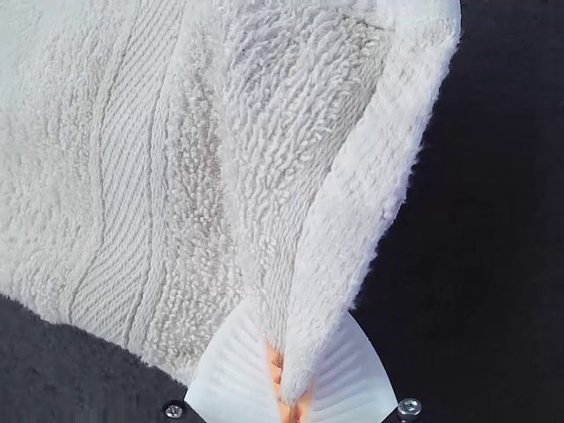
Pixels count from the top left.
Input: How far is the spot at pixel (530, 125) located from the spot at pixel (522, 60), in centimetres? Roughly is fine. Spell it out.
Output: Two centimetres.
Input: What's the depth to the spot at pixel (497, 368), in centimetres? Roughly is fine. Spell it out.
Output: Eleven centimetres.
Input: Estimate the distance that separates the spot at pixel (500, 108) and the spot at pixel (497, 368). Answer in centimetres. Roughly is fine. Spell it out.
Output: Seven centimetres.
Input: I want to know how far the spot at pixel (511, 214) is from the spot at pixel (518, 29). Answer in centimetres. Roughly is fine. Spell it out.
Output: Five centimetres.
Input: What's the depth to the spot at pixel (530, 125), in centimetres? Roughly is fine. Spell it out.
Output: Eleven centimetres.
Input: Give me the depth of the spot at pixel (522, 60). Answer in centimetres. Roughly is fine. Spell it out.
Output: Eleven centimetres.
